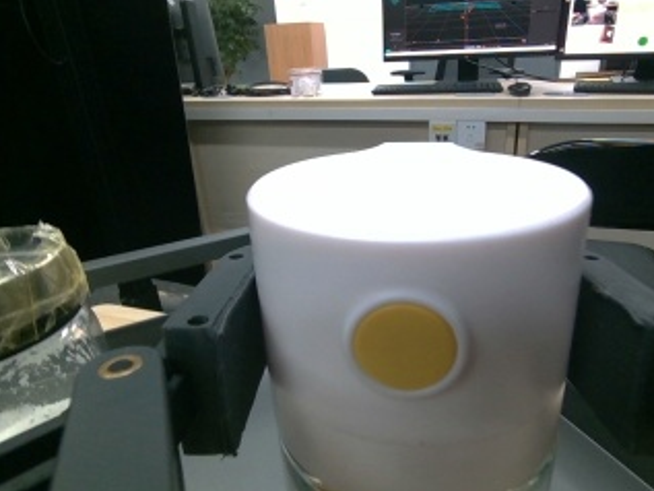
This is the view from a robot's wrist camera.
Which would the camera see as farther away: the spot at pixel (302, 81) or the spot at pixel (417, 308)?
=> spot at pixel (302, 81)
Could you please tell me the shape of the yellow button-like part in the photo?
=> It is round.
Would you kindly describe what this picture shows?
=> Dark gripper jaws are on either side of a white object with a yellow circle on its front, with a desk, monitors and keyboards in the background.
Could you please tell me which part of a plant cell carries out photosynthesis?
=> Photosynthesis takes place in the chloroplasts.
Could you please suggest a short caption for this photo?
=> A gripper closes in on a smooth white object in an office-like workspace.
